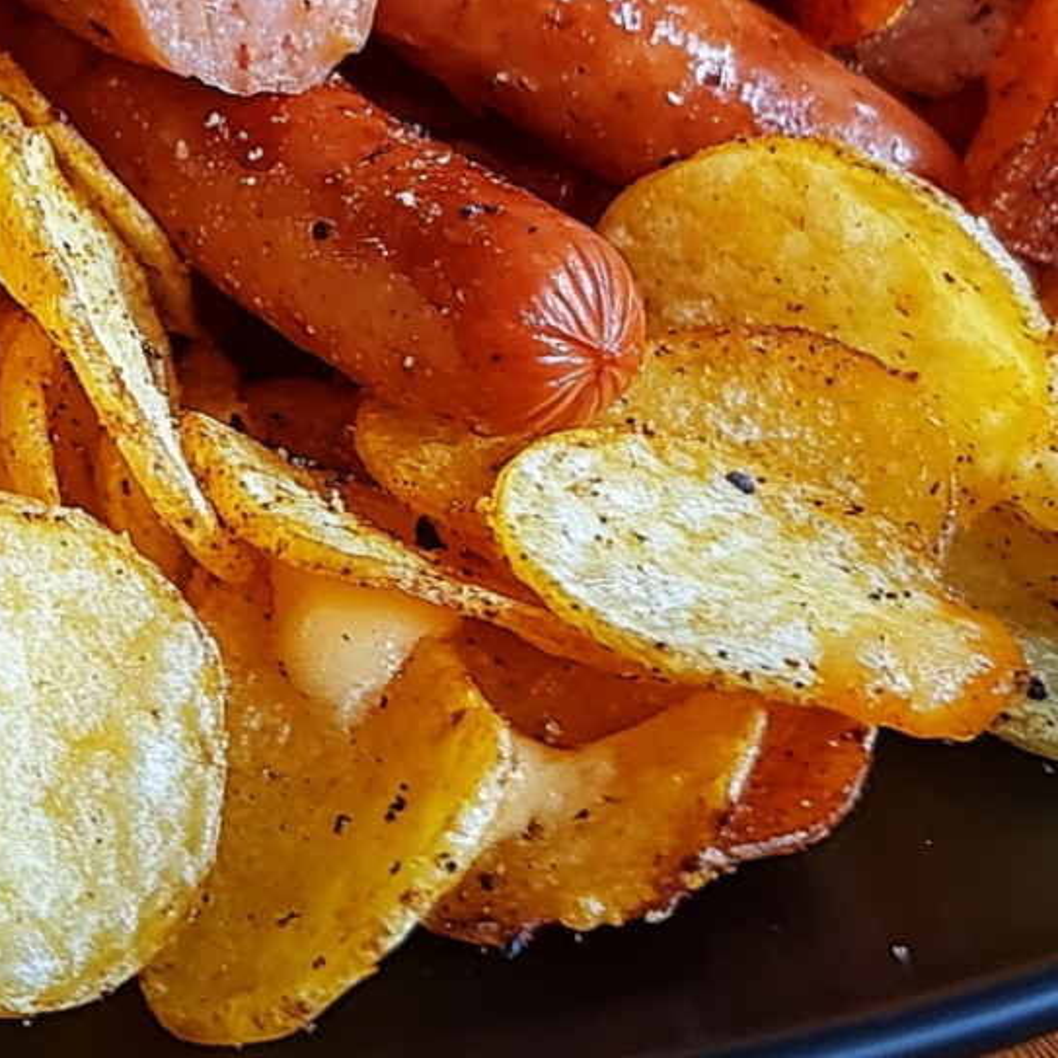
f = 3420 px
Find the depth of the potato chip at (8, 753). approximately 31.4 centimeters
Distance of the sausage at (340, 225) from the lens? approximately 32.8 centimeters
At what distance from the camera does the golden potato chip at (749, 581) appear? approximately 32.2 centimeters
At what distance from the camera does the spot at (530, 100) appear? approximately 35.2 centimeters
